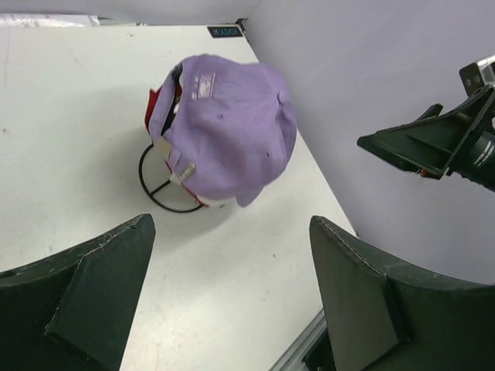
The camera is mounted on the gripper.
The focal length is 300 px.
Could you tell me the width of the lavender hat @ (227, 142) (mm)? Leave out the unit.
171

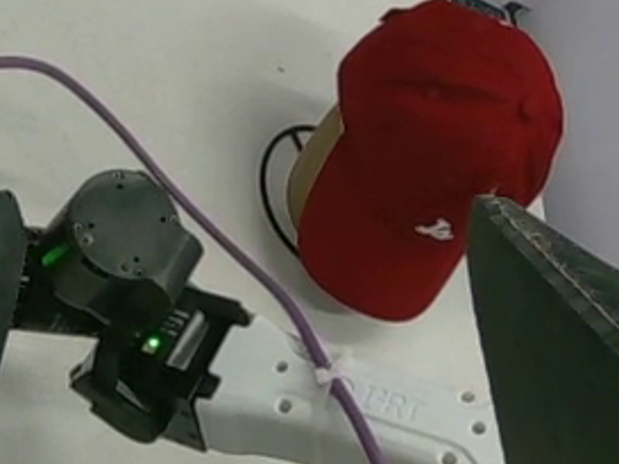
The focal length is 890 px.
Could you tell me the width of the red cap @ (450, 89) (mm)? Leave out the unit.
155

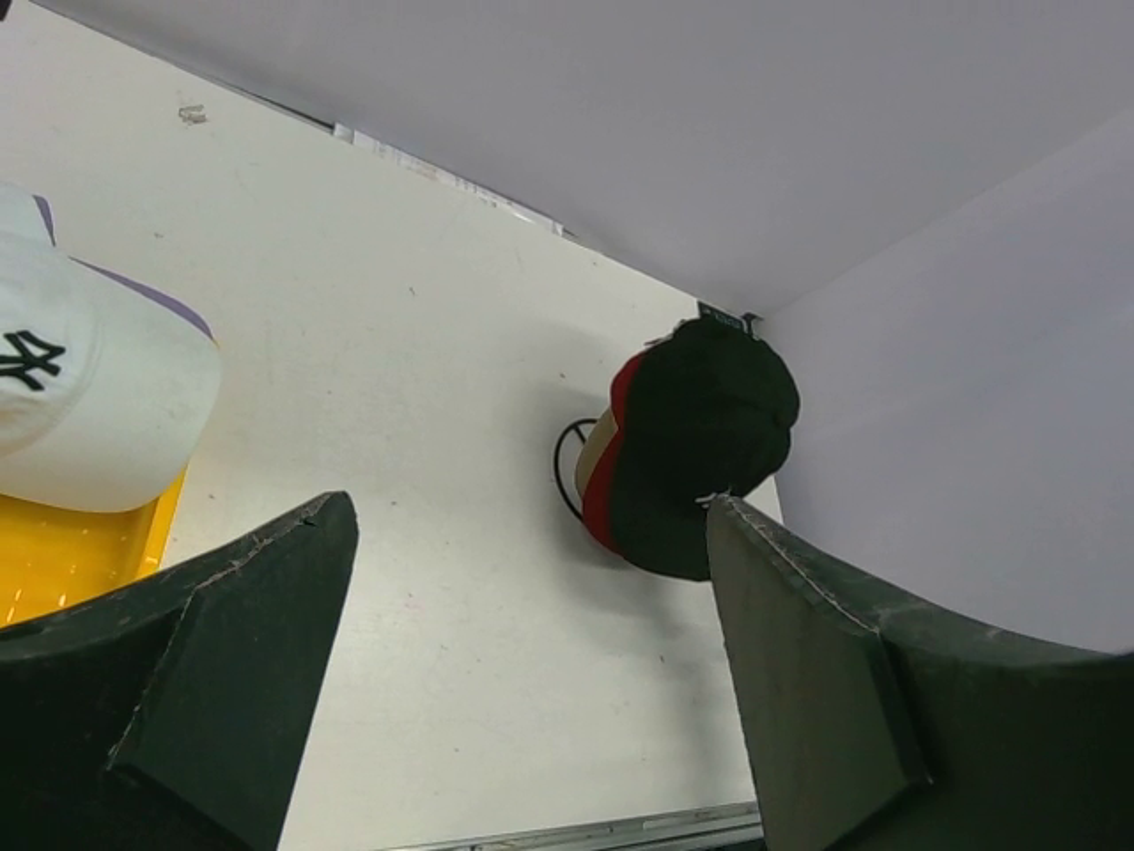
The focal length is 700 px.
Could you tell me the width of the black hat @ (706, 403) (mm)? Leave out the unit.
160

